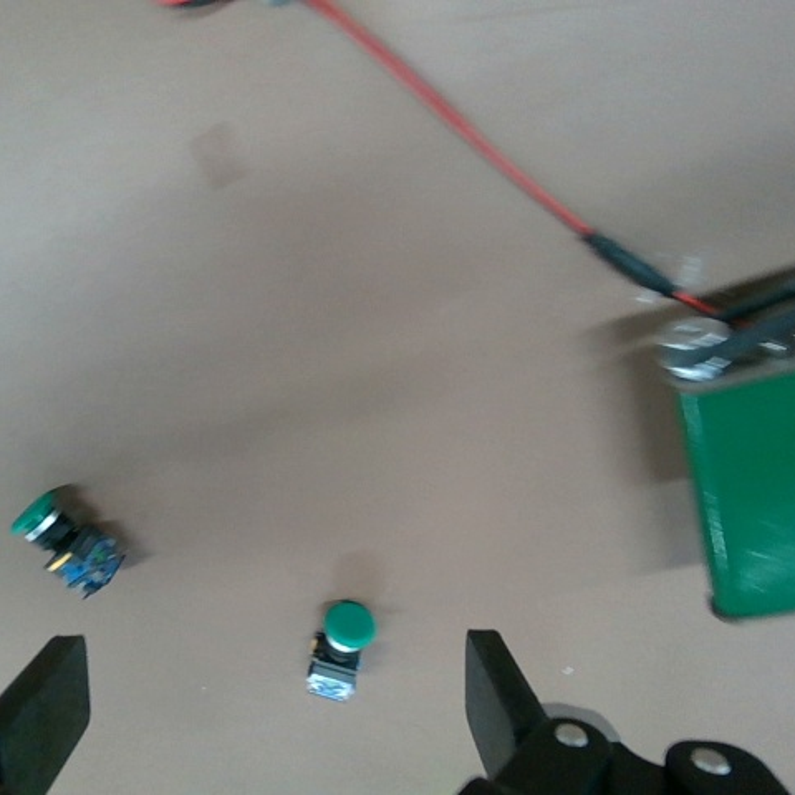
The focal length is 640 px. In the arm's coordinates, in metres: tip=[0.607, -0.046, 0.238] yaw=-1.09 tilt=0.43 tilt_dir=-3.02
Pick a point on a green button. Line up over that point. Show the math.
Green button: at (342, 651)
Going straight down, the gripper lands at: (367, 314)
Error right in the image ≈ -0.013 m
Error up in the image ≈ -0.249 m
Image right, in the arm's axes = (cos(yaw), sin(yaw)) = (cos(-1.09), sin(-1.09)) = (0.462, -0.887)
Image up, in the arm's axes = (-sin(yaw), cos(yaw)) = (0.887, 0.462)
Move = error right · image right + error up · image up = -0.013 · (0.462, -0.887) + (-0.249) · (0.887, 0.462) = (-0.227, -0.104) m
Target = tip + move = (0.607, -0.046) + (-0.227, -0.104) = (0.380, -0.150) m
Length of the move = √((-0.227)² + (-0.104)²) = 0.250 m
Lined up already (within 0.02 m)? 0.250 ≥ 0.02, so no
